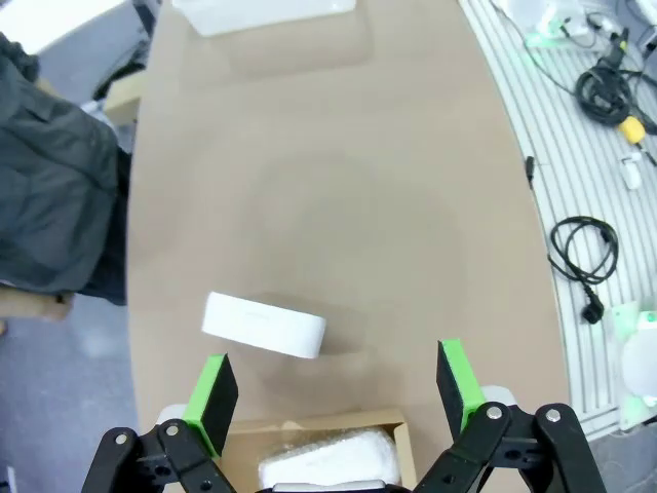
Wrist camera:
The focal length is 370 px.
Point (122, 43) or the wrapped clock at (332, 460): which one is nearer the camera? the wrapped clock at (332, 460)
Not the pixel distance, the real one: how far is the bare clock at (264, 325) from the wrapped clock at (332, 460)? approx. 16.4 cm
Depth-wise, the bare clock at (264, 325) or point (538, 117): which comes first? the bare clock at (264, 325)
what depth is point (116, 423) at approx. 138.1 cm
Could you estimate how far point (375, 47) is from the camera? approx. 54.8 cm
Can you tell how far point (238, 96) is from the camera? approx. 54.8 cm
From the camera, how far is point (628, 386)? approx. 49.0 cm
